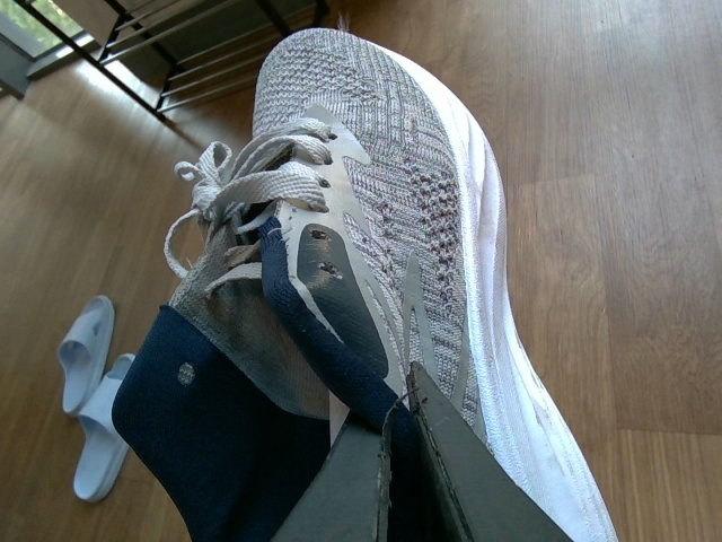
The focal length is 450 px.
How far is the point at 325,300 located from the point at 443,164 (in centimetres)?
9.0

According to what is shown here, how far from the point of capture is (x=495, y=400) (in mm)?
126

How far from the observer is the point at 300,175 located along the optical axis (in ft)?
0.366

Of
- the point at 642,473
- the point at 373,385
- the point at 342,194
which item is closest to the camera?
the point at 373,385

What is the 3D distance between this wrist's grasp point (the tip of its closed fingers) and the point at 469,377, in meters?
0.033

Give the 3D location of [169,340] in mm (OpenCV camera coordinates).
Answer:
(-49, 17, 115)

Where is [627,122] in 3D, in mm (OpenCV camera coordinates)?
(360, -208, 602)

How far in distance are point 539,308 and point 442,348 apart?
48.4 centimetres

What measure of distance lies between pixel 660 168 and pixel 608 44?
0.233 meters

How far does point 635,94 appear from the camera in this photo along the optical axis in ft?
2.020

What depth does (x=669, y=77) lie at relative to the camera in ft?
1.977

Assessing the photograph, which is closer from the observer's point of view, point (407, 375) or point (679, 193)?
point (407, 375)

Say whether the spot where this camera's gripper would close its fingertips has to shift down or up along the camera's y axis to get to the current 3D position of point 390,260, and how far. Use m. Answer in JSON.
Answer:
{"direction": "up", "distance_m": 0.027}

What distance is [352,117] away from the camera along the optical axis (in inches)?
5.88

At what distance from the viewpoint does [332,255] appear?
0.095m

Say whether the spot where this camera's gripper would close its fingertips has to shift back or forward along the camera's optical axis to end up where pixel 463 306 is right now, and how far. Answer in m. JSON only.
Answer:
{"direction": "forward", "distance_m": 0.038}

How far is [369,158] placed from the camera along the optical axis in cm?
13.9

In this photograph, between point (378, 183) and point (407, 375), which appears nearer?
point (407, 375)

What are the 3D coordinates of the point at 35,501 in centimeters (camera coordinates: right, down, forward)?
(-64.3, 44.6, 88.0)

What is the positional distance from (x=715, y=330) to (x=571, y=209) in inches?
8.30

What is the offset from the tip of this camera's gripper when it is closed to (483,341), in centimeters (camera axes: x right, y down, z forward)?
(2.9, -0.3, 3.5)

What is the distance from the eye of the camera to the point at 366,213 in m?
0.123

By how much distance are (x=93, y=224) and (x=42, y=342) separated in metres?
0.337

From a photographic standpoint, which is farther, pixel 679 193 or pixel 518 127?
pixel 518 127

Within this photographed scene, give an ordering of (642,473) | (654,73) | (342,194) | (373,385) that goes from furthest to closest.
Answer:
1. (654,73)
2. (642,473)
3. (342,194)
4. (373,385)

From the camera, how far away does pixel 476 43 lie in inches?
30.56

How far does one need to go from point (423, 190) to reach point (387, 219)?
0.071ft
